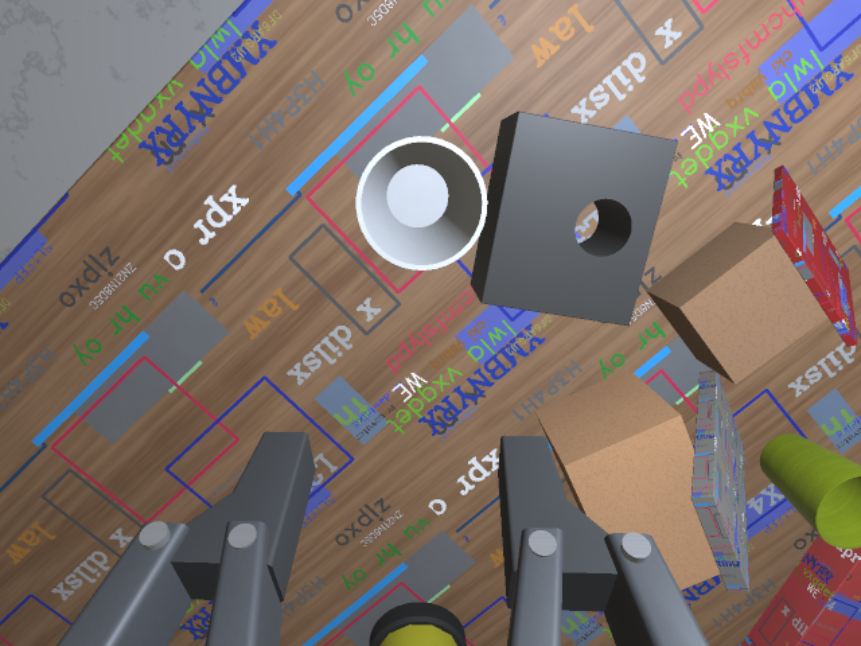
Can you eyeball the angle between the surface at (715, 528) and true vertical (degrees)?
60 deg
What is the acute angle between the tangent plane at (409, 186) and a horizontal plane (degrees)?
0 deg
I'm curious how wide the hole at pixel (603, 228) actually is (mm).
38 mm
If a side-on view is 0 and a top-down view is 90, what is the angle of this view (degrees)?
75 deg
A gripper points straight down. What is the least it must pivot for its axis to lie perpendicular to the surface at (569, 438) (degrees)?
90 deg
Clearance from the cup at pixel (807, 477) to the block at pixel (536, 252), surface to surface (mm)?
195 mm
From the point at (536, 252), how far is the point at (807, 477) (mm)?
280 mm
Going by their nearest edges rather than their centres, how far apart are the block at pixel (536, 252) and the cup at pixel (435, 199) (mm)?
19 mm
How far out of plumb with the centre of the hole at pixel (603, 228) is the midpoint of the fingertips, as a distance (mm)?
132 mm
